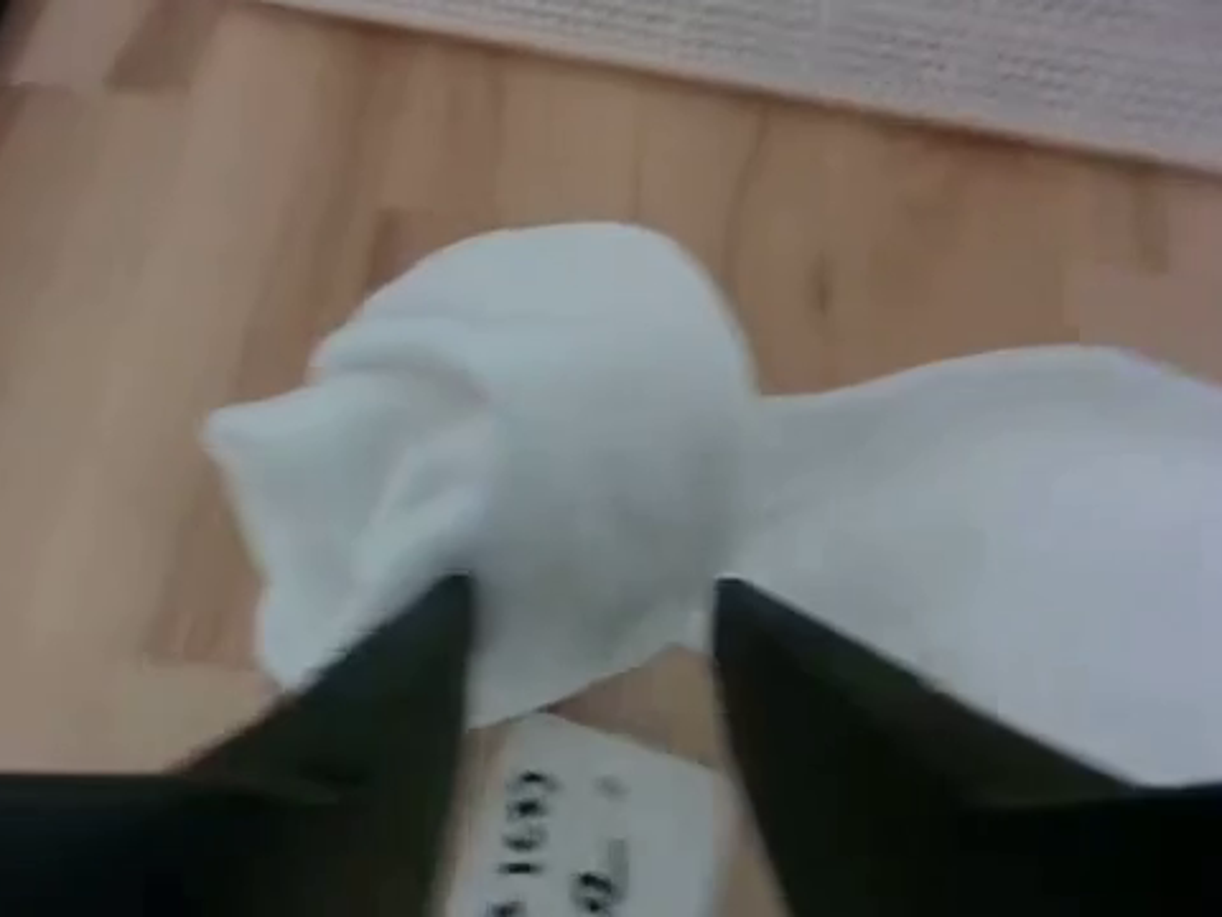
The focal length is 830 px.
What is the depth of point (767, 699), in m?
0.084
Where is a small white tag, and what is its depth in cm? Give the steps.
Location: (602, 816)
Opposite edges: (477, 815), (729, 815)
Apparent span = 729 - 477 = 252 px
Physical span ≈ 3.8 cm
Distance = focal length * physical span / apparent span = 830 * 3.8 / 252 = 12.5 cm
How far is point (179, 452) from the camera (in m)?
0.146
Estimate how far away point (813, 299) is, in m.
0.157
